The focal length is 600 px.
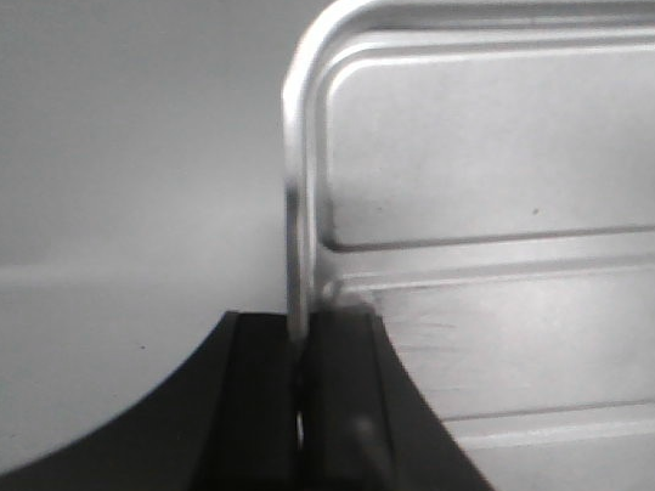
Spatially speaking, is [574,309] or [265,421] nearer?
[265,421]

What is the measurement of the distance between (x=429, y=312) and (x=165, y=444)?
0.277ft

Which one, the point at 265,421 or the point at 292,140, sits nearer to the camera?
the point at 265,421

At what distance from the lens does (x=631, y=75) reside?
0.134m

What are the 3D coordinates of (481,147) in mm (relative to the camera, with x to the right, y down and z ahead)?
(34, -22, 136)

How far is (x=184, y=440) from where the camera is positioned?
0.235 ft

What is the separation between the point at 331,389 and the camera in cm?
8.9

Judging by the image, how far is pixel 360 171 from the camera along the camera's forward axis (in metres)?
0.130

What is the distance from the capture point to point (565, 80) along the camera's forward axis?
0.435 feet

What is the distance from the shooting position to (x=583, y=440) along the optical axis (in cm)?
15.5

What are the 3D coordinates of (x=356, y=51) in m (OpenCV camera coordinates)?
(0.006, -0.039, 0.122)

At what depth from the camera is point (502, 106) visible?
133 millimetres

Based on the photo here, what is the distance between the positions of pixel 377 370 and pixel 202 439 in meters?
0.033

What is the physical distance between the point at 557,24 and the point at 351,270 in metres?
0.067

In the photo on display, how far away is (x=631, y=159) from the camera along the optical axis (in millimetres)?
140

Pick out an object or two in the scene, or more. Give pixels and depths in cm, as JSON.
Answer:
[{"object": "tray", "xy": [498, 207], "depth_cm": 14.1}]

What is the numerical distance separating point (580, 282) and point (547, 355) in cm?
1.9
